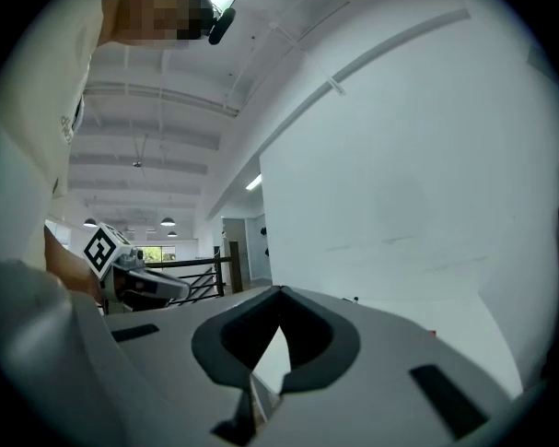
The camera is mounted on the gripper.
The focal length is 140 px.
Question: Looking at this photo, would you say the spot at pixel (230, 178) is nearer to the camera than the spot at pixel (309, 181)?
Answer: no

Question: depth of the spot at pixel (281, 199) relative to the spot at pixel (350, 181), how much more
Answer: 44.6 centimetres

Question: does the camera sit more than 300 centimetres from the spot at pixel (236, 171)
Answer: no

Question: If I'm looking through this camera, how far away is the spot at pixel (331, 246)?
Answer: 76.7 centimetres

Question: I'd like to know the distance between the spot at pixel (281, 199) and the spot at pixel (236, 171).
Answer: 101.4 centimetres

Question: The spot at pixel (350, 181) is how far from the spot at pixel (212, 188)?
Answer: 299.3 centimetres

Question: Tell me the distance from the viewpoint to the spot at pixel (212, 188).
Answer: 292.0 centimetres

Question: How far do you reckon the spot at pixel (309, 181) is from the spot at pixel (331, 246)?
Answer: 44.4 centimetres

